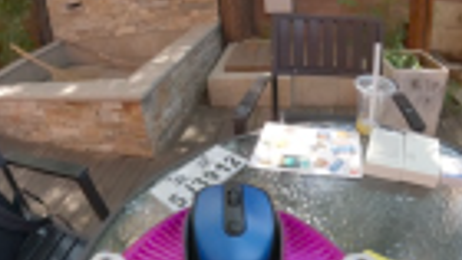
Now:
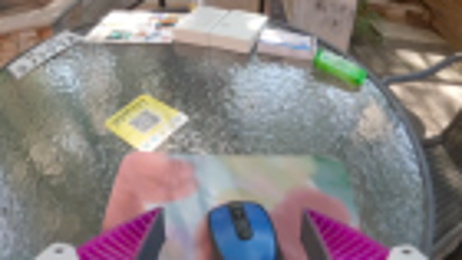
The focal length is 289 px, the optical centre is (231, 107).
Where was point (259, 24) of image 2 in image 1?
[435, 152]
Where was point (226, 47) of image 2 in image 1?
[416, 182]
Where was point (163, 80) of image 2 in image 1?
[377, 230]
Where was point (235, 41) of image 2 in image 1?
[425, 176]
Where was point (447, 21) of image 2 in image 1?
out of view
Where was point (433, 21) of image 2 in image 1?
out of view
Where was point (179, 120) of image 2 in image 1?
out of view
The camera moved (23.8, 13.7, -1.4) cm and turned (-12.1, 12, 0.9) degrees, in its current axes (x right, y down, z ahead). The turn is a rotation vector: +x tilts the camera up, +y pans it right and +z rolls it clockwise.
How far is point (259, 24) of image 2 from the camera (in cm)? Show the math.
Same point in image 1: (435, 152)
Lens distortion: too large to triangulate
Estimated depth ≈ 53.5 cm
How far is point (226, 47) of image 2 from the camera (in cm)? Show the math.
Same point in image 1: (416, 182)
Lens distortion: too large to triangulate
Estimated depth ≈ 50.8 cm
